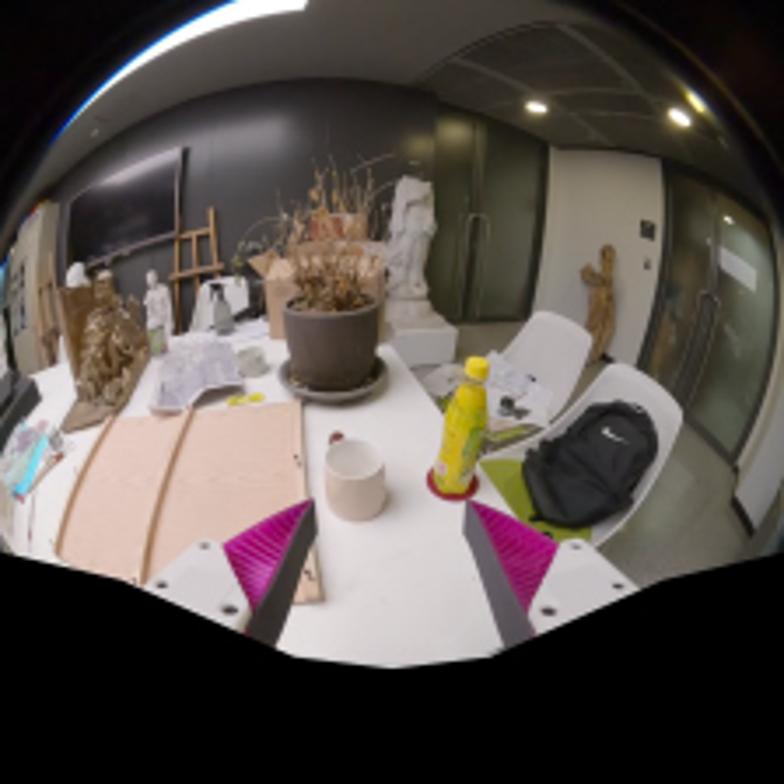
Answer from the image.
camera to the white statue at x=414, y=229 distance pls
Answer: 2.136m
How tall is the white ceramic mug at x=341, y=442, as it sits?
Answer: 0.091m
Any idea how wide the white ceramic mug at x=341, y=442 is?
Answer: 0.075m
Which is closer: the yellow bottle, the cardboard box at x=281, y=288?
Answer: The yellow bottle
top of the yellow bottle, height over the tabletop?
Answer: 0.221m
